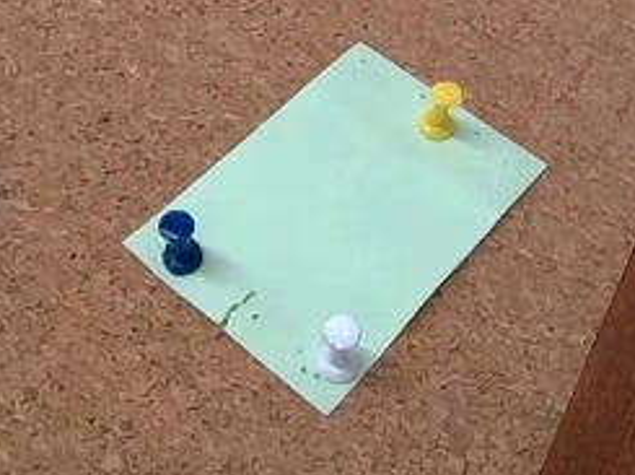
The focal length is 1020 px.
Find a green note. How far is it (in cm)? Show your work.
Location: (343, 216)
Edge pixels: (252, 132), (432, 292)
Span in the image = sqrt((432 - 252)^2 + (292 - 132)^2) = 241 px
Real span: about 4.9 cm
Distance = focal length * real span / span in the image = 1020 * 4.9 / 241 = 20.7 cm
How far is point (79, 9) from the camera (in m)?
0.235
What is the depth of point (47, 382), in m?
0.176
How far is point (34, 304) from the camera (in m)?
0.185
